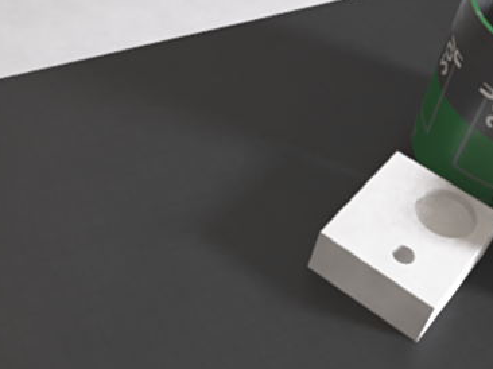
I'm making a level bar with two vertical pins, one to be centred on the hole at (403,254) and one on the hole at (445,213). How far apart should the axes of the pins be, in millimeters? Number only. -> 50
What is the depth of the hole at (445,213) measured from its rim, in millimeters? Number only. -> 7
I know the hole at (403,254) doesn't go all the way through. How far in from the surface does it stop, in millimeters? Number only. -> 12
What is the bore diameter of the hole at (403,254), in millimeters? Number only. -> 15
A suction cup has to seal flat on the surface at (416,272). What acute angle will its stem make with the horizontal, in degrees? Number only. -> 90
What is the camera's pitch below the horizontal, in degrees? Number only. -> 48
